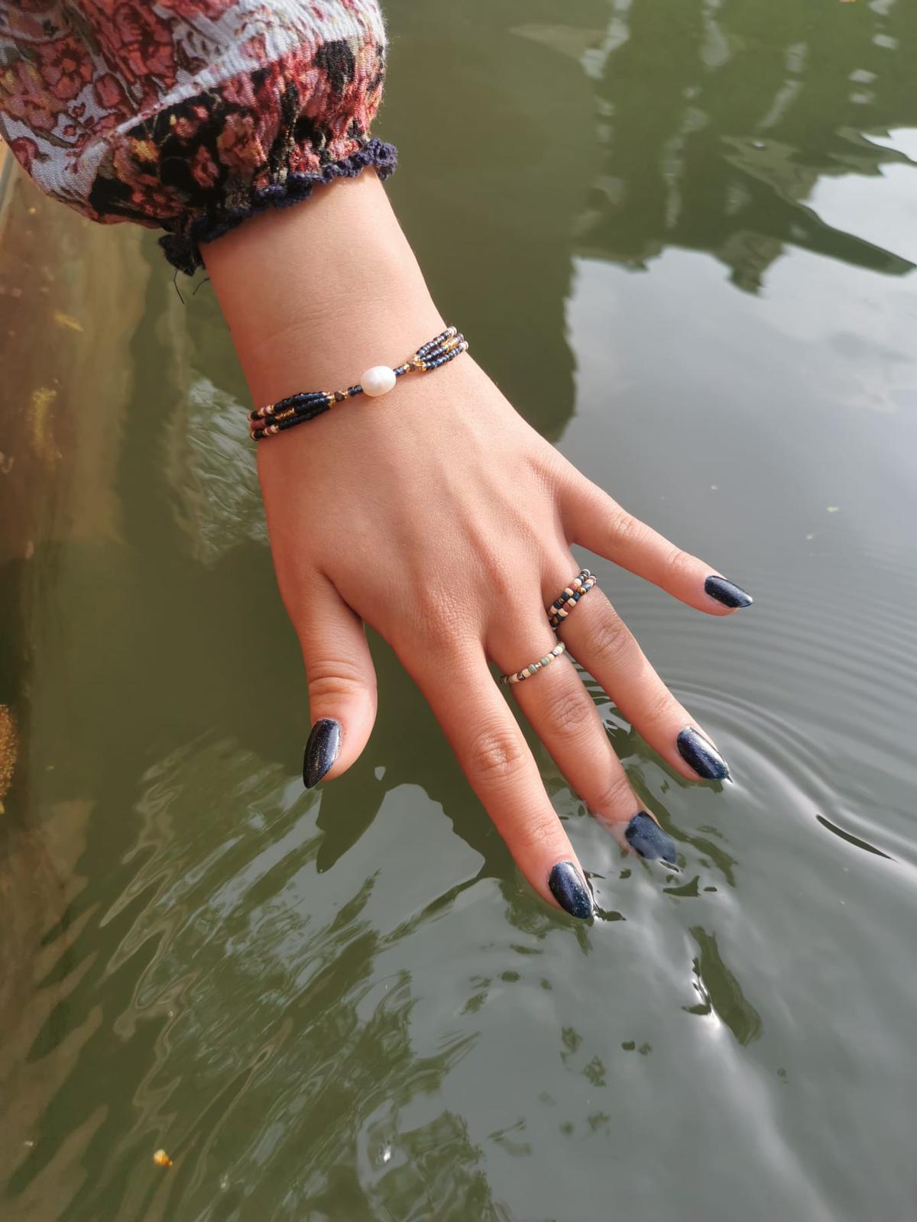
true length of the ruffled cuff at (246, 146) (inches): 3.6
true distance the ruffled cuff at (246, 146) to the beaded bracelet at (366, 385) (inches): 2.9
